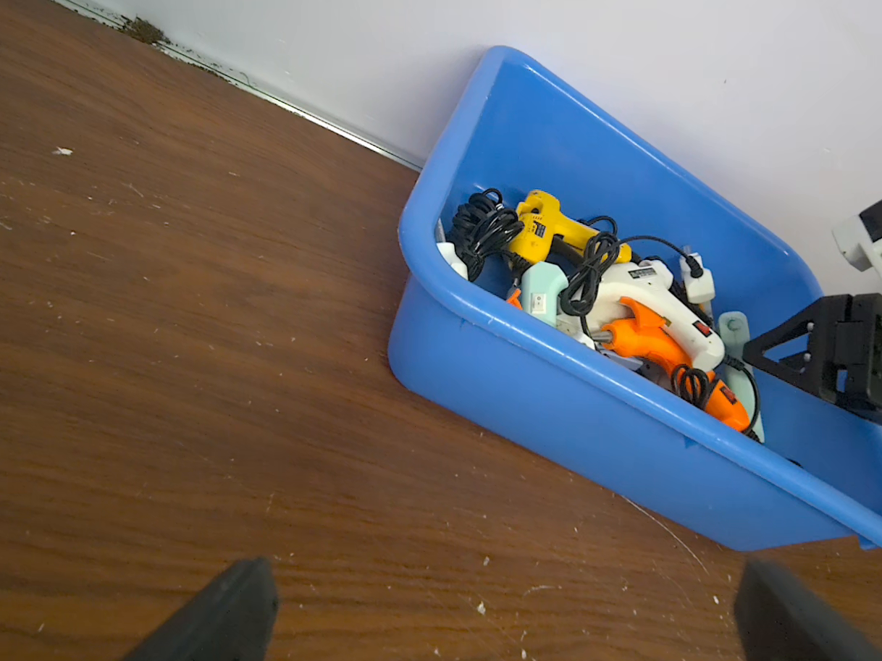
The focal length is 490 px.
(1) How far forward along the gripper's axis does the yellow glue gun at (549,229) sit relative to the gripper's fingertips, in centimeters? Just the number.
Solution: 33.4
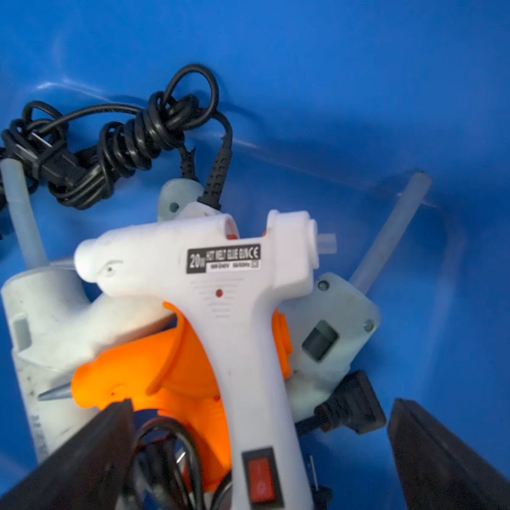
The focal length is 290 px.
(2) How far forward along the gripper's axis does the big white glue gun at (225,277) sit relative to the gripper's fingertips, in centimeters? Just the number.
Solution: 2.4
